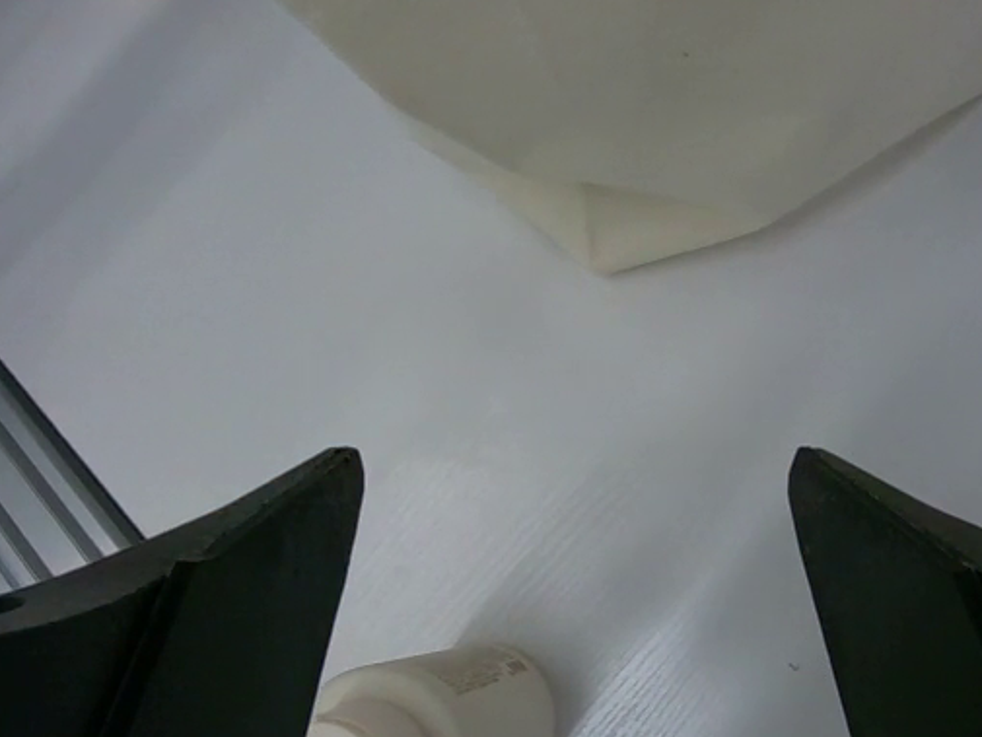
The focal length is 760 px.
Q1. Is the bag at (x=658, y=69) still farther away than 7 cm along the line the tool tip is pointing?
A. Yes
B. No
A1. A. Yes

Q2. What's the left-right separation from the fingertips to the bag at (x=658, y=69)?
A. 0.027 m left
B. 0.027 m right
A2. B. 0.027 m right

